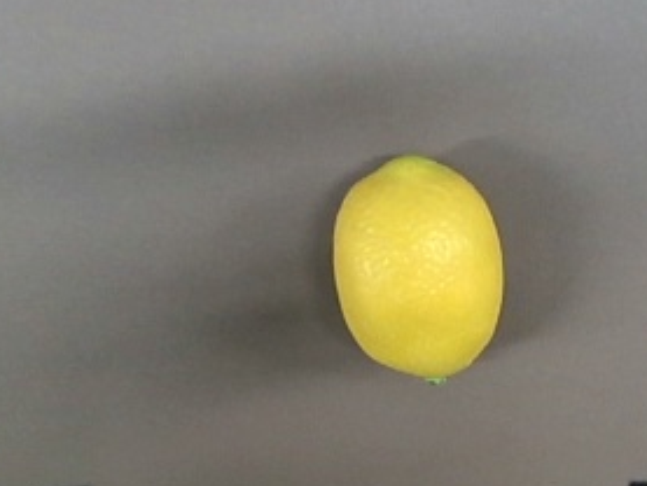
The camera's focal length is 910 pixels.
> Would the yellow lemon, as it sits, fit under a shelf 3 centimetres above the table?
No.
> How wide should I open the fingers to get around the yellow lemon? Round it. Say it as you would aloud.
Six centimetres.
